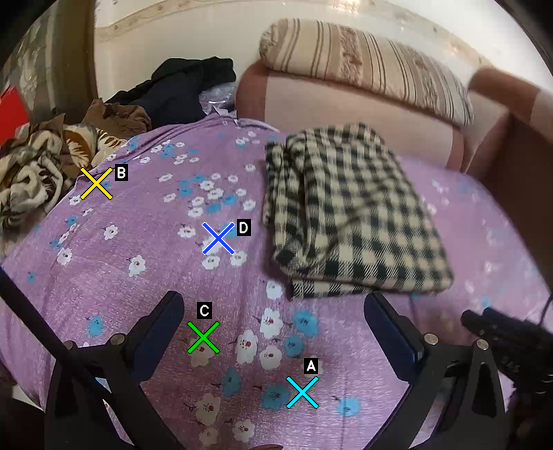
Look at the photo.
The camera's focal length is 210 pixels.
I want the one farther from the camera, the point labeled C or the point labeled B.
The point labeled B
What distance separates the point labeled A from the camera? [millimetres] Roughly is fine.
131 millimetres
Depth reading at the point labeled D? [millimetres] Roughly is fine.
242 millimetres
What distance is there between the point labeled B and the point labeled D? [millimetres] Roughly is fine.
289 millimetres
